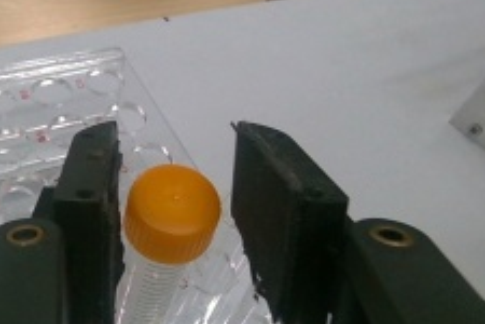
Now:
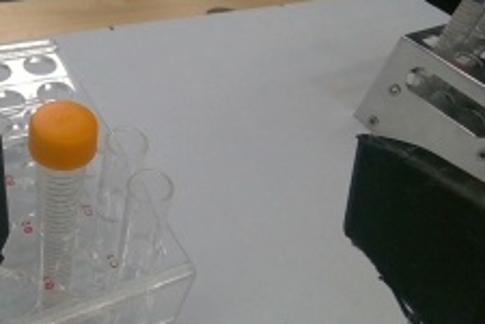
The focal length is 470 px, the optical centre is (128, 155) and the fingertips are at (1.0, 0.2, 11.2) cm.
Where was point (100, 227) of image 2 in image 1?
[199, 303]
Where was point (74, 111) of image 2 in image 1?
[188, 185]
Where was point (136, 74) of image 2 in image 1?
[198, 74]
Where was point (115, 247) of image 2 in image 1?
out of view
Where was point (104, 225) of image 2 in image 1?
[204, 301]
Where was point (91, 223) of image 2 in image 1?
[187, 297]
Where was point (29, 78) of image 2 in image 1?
[91, 97]
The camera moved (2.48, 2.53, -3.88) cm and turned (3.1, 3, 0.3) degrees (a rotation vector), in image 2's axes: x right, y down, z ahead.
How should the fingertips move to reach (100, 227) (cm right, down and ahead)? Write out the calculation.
Match in image 1: (199, 303)
Lens distortion: small
Corrected for the turn = (199, 303) rotated by (-3.1, -3, -0.3) degrees = (176, 330)
Shift in y = 330 − 227 = 103 px
Pixels from centre = 330 − 155 = 175 px
Depth = (focal length × move down − pixels from centre × move ahead) ÷ shift = (470 × 2.53 − 175 × (-3.88)) ÷ 103 = (1189.1 − (-679)) ÷ 103 = 1868.1 ÷ 103 = 18.1 cm
Right of the camera = (x − centre x) × depth ÷ focal length = (100 − 128) × 18.1 ÷ 470 = -1.1 cm
Down from the camera = (y − centre y) × depth ÷ focal length = (227 − 155) × 18.1 ÷ 470 = 2.8 cm
Offset = (right, down, depth) − fingertips = (-1.1, 2.8, 18.1) − (1.0, 0.2, 11.2) = (-2.1, 2.6, 6.9) cm
Between the fingers? no
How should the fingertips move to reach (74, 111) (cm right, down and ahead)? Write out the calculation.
Match in image 1: (188, 185)
Lens distortion: small
Corrected for the turn = (188, 185) rotated by (-3.1, -3, -0.3) degrees = (164, 210)
Shift in y = 210 − 111 = 99 px
Pixels from centre = 210 − 155 = 55 px
Depth = (focal length × move down − pixels from centre × move ahead) ÷ shift = (470 × 2.53 − 55 × (-3.88)) ÷ 99 = (1189.1 − (-213.4)) ÷ 99 = 1402.5 ÷ 99 = 14.2 cm
Right of the camera = (x − centre x) × depth ÷ focal length = (74 − 128) × 14.2 ÷ 470 = -1.6 cm
Down from the camera = (y − centre y) × depth ÷ focal length = (111 − 155) × 14.2 ÷ 470 = -1.3 cm
Offset = (right, down, depth) − fingertips = (-1.6, -1.3, 14.2) − (1.0, 0.2, 11.2) = (-2.6, -1.5, 3.0) cm
Between the fingers? no
